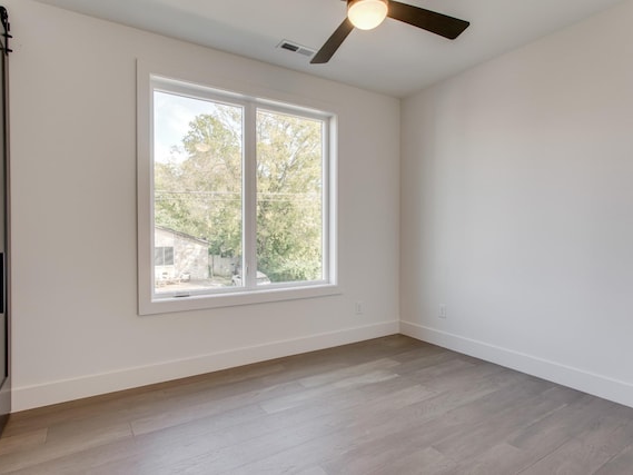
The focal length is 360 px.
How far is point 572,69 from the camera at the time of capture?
2828 millimetres

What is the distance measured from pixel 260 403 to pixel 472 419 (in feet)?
4.54

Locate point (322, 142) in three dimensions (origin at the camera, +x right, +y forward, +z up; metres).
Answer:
(0.05, 3.86, 1.00)

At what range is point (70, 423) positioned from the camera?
220 cm

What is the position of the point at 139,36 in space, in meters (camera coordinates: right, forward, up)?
(-1.35, 2.72, 1.54)

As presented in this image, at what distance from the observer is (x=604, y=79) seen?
8.75 feet

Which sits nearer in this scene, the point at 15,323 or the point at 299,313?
the point at 15,323

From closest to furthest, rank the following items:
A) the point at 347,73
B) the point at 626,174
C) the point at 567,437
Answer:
1. the point at 567,437
2. the point at 626,174
3. the point at 347,73

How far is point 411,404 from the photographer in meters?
2.53

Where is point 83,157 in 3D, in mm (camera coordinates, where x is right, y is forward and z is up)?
(-1665, 2540, 573)

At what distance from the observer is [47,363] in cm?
242

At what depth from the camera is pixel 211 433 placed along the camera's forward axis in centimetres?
212

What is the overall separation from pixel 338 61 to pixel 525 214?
2.11m

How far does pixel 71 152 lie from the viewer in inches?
98.3

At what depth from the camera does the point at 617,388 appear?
261 centimetres

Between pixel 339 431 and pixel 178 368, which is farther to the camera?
pixel 178 368

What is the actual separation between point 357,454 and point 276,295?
170 cm

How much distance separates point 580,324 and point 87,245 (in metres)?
3.70

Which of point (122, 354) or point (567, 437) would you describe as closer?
point (567, 437)

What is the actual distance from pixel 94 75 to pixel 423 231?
11.0 ft

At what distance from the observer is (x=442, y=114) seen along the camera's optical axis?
150 inches

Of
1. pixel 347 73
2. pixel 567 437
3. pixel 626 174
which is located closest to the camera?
pixel 567 437

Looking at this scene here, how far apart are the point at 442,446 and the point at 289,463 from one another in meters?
0.85
